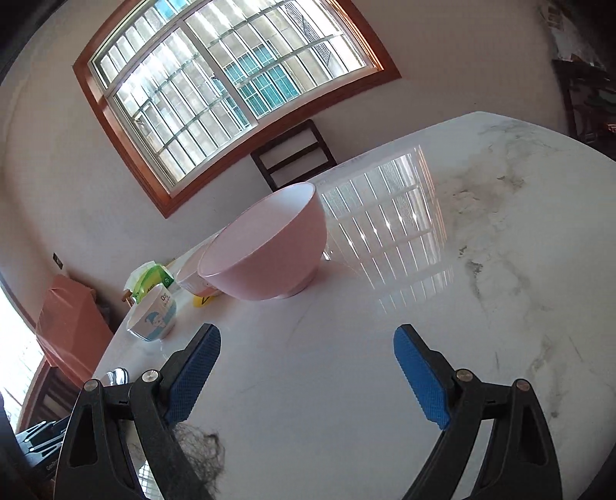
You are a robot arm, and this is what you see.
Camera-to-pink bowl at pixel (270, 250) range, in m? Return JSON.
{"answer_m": 0.176}
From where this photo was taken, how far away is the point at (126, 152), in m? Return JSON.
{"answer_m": 1.011}
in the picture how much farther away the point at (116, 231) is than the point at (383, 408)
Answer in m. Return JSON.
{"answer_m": 1.214}
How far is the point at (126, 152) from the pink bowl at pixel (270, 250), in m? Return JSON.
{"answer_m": 1.509}
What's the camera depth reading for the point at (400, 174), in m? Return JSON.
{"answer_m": 0.340}
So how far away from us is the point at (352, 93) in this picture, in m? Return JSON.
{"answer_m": 0.875}
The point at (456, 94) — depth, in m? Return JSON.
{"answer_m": 0.798}
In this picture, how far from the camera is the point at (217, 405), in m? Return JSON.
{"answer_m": 0.180}
